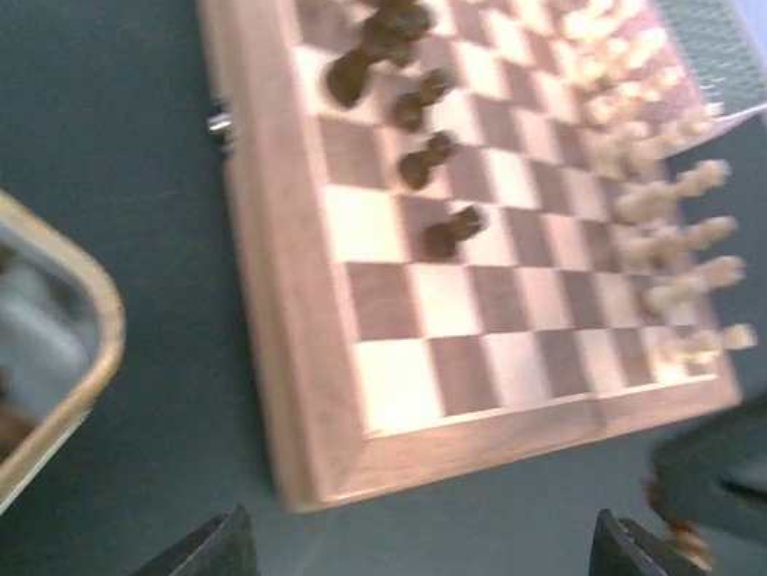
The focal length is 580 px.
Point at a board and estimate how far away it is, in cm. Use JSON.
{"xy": [411, 371], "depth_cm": 20.9}
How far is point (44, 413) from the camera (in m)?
0.160
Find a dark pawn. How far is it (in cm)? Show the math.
Location: (414, 166)
Endpoints: (405, 181), (450, 136)
Apparent size = √((450 - 405)² + (181 - 136)²) = 64 px
Physical size ≈ 2.6 cm
Depth = focal length × physical size / apparent size = 580 × 2.6 / 64 = 23.6 cm
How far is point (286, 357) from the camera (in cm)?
18.6
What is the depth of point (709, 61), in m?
0.521
